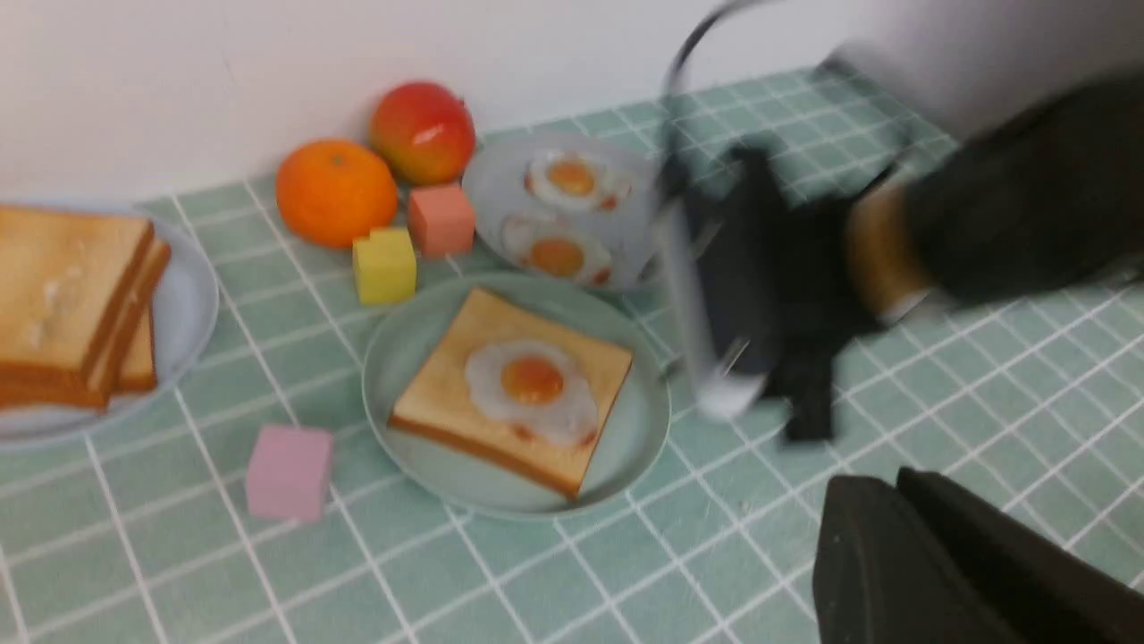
(1) What would you say the width of the plate at [478, 486] is?
Solution: 18.8 centimeters
